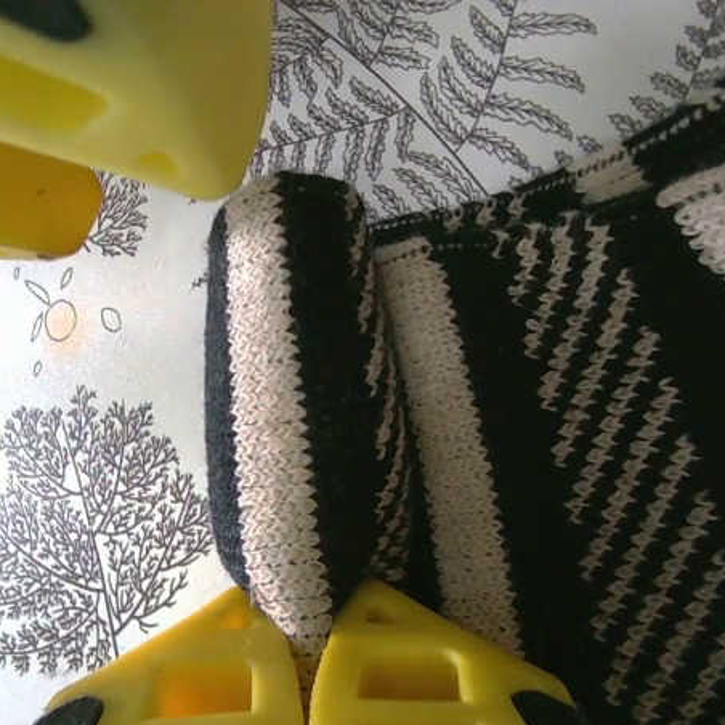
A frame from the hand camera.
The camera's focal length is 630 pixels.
Q: camera fixed. does the black-and-cream striped sock at (583, 401) move left or right to get centred horizontally?
A: Left
Q: In this wrist-camera shot, is the tight tube at (294, 401) to the right or the left of the black-and-cream striped sock at (583, 401)?
A: Left
